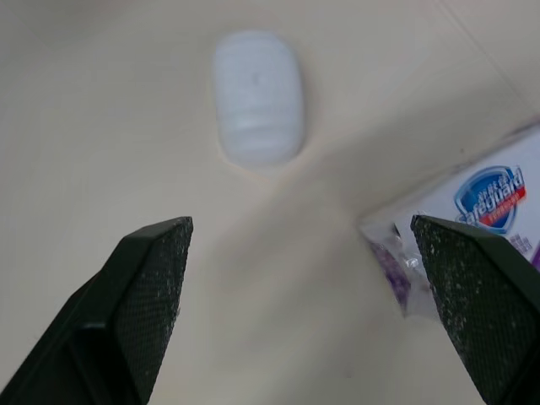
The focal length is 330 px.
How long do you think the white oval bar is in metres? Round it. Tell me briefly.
0.07 meters, roughly.
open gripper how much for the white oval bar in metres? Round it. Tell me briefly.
It's about 0.05 meters across.
